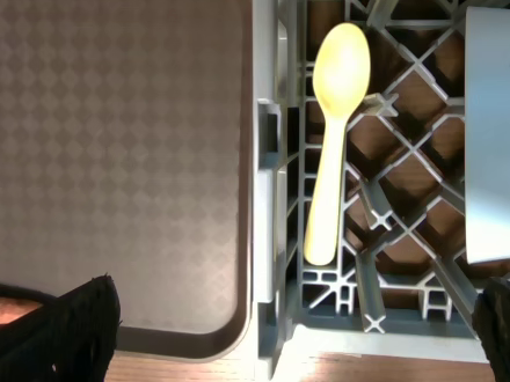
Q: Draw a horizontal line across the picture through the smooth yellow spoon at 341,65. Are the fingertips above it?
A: No
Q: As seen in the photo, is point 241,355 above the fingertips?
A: No
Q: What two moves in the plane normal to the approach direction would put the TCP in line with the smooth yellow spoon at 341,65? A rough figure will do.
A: Right 3 cm; up 4 cm
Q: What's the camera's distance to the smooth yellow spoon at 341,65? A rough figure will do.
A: 21 cm
